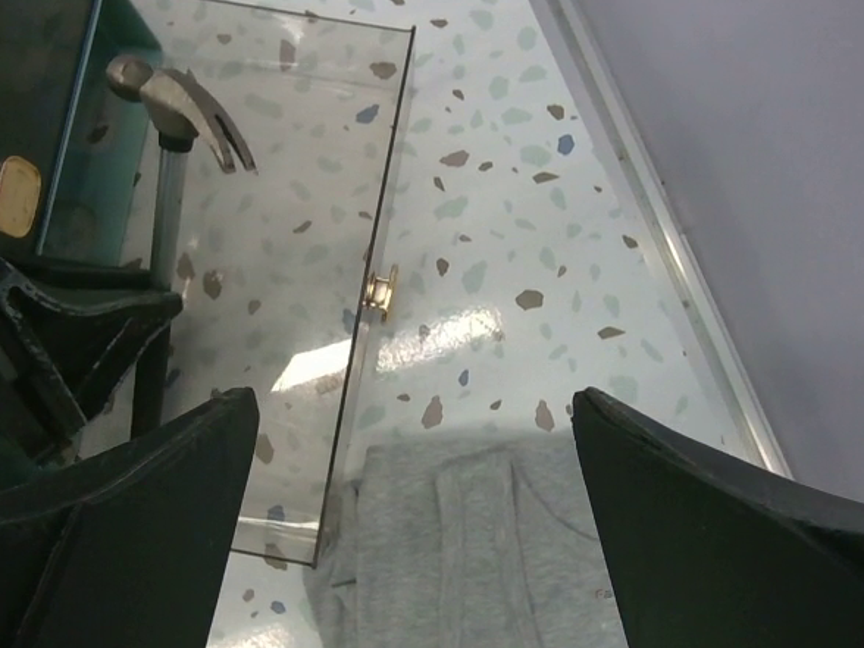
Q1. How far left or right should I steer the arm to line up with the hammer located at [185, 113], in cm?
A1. Left 9.6 cm

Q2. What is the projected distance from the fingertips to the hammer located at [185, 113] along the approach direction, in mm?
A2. Roughly 141 mm

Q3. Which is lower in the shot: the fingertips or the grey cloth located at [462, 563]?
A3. The grey cloth located at [462, 563]

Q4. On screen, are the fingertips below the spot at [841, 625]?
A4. No

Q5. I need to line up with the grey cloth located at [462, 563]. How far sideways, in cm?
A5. Right 2.8 cm

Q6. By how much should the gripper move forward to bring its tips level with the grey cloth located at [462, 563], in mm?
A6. Roughly 32 mm

